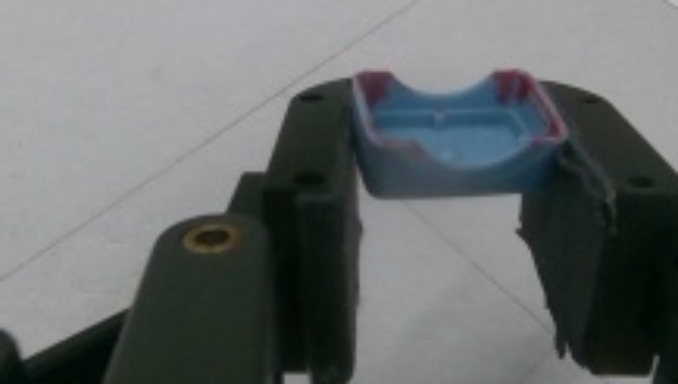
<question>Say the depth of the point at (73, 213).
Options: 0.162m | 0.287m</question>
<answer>0.162m</answer>
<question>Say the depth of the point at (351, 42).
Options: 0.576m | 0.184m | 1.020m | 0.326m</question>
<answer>0.184m</answer>
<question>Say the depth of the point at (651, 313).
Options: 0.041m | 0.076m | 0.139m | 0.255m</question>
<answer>0.076m</answer>
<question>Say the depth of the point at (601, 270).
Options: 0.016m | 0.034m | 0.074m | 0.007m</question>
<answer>0.074m</answer>
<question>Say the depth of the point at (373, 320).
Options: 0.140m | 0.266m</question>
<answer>0.140m</answer>
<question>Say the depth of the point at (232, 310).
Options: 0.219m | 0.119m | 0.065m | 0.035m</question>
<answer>0.065m</answer>
